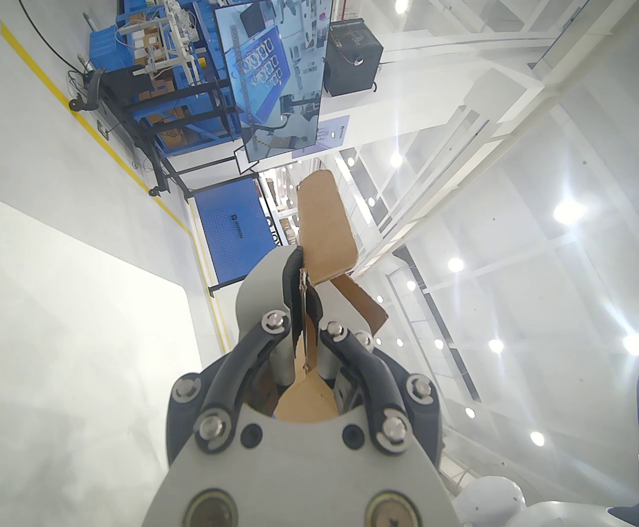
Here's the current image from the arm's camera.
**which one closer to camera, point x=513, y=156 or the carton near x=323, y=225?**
The carton near x=323, y=225.

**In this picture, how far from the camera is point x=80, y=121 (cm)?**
137.8 cm.

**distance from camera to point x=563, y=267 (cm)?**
321.2 cm.

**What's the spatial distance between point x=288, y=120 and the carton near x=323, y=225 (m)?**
2.534 m.

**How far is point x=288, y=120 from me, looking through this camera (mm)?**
2241 mm.

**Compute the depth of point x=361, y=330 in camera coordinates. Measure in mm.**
91 mm.

